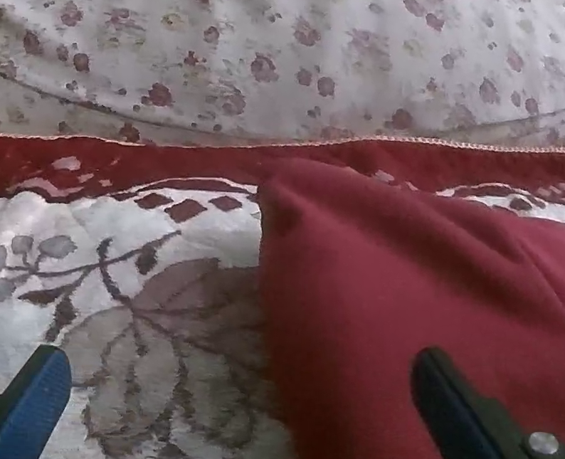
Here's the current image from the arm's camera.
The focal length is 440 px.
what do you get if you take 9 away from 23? it's 14
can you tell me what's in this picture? a plain dark red cloth lies on a white and maroon patterned blanket, with pale flowery fabric behind it and gripper fingers at the bottom edge.
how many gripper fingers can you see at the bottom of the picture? there are two of them, one on the left and one on the right.
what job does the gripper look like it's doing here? probably handling or folding cloth
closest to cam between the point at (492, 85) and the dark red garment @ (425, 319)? the dark red garment @ (425, 319)
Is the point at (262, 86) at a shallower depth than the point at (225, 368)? no
